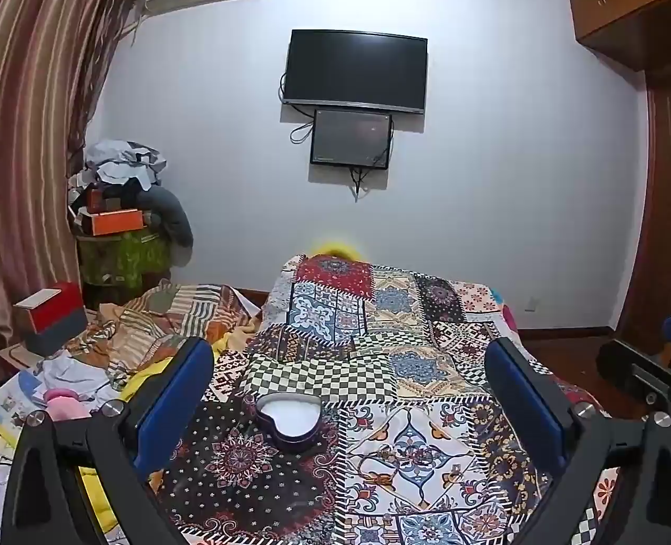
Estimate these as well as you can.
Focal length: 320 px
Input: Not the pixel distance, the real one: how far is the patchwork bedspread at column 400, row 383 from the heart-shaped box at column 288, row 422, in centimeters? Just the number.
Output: 21.3
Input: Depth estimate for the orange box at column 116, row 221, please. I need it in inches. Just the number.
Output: 51.2
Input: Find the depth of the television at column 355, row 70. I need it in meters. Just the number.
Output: 1.403
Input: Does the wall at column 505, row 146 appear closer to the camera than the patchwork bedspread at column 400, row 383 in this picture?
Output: no
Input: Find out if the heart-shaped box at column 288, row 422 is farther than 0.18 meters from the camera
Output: yes
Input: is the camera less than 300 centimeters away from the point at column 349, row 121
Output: yes
